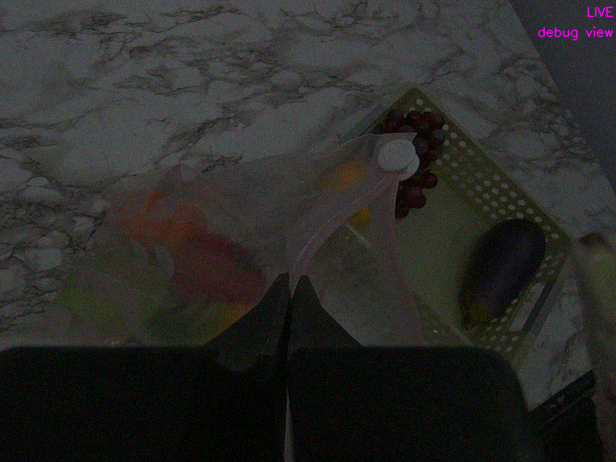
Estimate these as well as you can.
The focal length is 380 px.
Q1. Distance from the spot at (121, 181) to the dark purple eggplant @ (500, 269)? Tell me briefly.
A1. 443mm or so.

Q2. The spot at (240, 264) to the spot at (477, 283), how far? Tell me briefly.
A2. approx 297mm

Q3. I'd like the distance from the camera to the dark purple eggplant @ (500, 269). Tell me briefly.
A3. Approximately 448mm.

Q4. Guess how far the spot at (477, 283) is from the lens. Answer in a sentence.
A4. The camera is 455mm from the spot at (477, 283).

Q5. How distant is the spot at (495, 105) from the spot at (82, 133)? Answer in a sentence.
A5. It's about 592mm.

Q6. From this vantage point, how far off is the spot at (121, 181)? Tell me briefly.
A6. 402mm.

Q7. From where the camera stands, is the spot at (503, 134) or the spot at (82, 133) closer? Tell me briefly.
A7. The spot at (82, 133).

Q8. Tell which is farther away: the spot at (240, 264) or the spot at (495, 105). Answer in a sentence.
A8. That's the spot at (495, 105).

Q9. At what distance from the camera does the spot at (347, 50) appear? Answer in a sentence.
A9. The depth is 547mm.

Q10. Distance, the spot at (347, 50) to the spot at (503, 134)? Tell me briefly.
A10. Straight line: 279mm.

